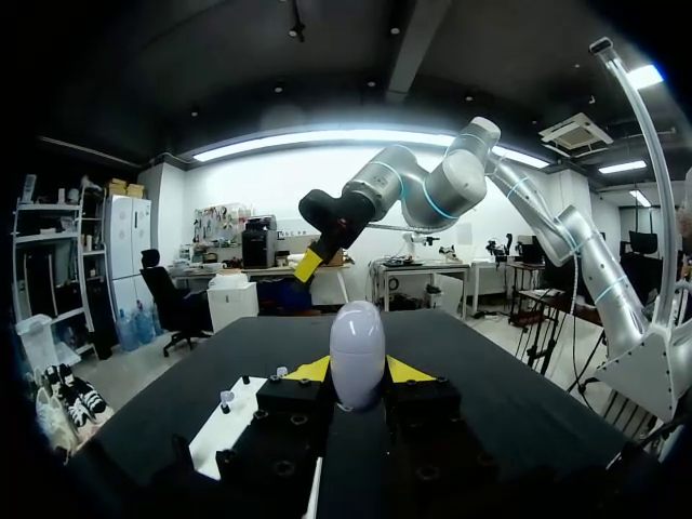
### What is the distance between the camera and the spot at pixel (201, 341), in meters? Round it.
2.02 meters.

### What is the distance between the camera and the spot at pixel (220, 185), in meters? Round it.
2.91 meters.

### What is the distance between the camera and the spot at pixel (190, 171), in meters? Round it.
2.86 meters.

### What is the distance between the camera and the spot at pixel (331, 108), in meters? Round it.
2.44 meters.

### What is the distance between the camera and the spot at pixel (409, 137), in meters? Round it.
2.71 meters.

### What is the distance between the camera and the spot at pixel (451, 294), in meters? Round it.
2.76 meters.

